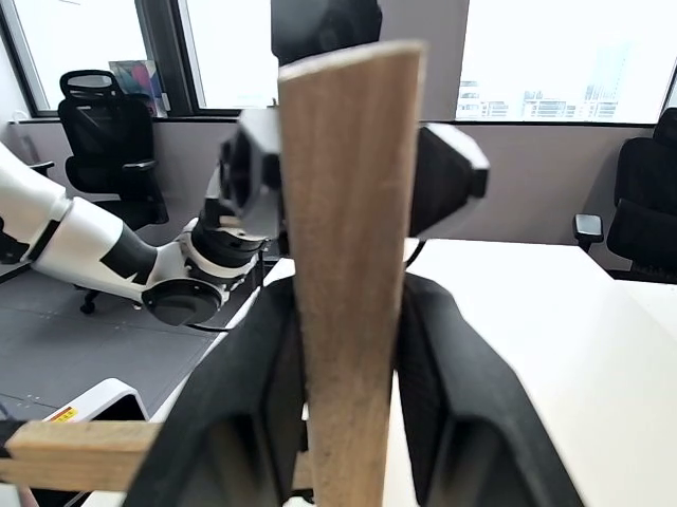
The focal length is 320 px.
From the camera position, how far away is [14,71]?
1.76 metres

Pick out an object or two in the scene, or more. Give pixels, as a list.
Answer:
- yellow sticker [66, 415]

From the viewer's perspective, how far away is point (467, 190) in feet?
0.24

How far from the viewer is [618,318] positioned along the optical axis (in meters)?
0.53

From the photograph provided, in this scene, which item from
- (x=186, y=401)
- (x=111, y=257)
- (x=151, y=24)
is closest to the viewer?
(x=186, y=401)

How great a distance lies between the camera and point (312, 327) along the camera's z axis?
0.242 feet

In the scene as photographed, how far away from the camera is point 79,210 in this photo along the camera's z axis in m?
0.29

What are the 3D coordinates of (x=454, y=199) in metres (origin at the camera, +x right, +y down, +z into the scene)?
(0.025, -0.016, 0.074)

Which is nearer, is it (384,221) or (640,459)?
(384,221)

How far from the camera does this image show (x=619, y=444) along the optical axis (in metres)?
0.34

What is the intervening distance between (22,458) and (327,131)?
0.745ft

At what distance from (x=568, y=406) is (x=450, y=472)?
424 mm

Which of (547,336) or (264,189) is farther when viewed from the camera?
(547,336)

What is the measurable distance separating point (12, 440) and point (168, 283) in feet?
0.54

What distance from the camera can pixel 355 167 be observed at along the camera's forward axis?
0.201 feet

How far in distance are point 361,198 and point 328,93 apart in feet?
0.06

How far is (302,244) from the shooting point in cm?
6.7

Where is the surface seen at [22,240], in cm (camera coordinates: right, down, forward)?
(-26.7, -2.4, 26.4)
